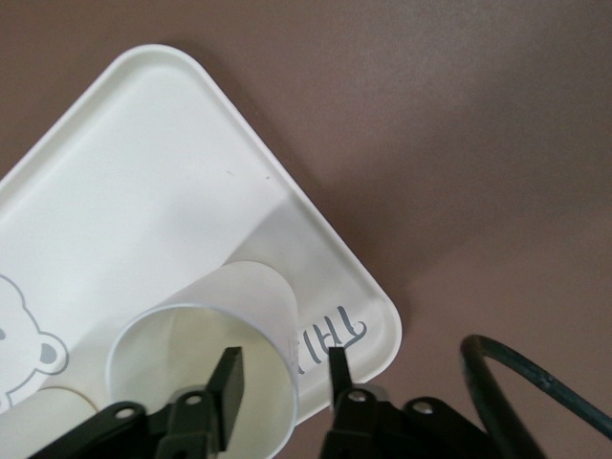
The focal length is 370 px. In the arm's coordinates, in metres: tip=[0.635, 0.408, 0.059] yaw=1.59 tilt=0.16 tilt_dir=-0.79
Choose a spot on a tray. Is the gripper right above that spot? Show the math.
Tray: pixel (151, 186)
Where the gripper would land: (300, 309)
Offset right in the picture ≈ -0.086 m
Offset up in the picture ≈ 0.073 m
Picture right, in the arm's axes = (cos(yaw), sin(yaw)) = (cos(1.59), sin(1.59)) = (-0.019, 1.000)
Picture up, in the arm's axes = (-sin(yaw), cos(yaw)) = (-1.000, -0.019)
Move = offset right · picture right + offset up · picture up = -0.086 · (-0.019, 1.000) + 0.073 · (-1.000, -0.019) = (-0.071, -0.087) m
New position = tip + move = (0.635, 0.408) + (-0.071, -0.087) = (0.564, 0.321) m
Distance to move = √((-0.071)² + (-0.087)²) = 0.112 m
Lined up (within 0.02 m)? 0.112 ≥ 0.02, so no
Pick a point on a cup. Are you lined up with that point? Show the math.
Cup: pixel (243, 306)
Where the gripper would land: (300, 309)
Offset right in the picture ≈ -0.013 m
Offset up in the picture ≈ 0.034 m
Picture right, in the arm's axes = (cos(yaw), sin(yaw)) = (cos(1.59), sin(1.59)) = (-0.019, 1.000)
Picture up, in the arm's axes = (-sin(yaw), cos(yaw)) = (-1.000, -0.019)
Move = offset right · picture right + offset up · picture up = -0.013 · (-0.019, 1.000) + 0.034 · (-1.000, -0.019) = (-0.034, -0.014) m
New position = tip + move = (0.635, 0.408) + (-0.034, -0.014) = (0.601, 0.394) m
Distance to move = √((-0.034)² + (-0.014)²) = 0.037 m
Lined up (within 0.02 m)? 0.037 ≥ 0.02, so no
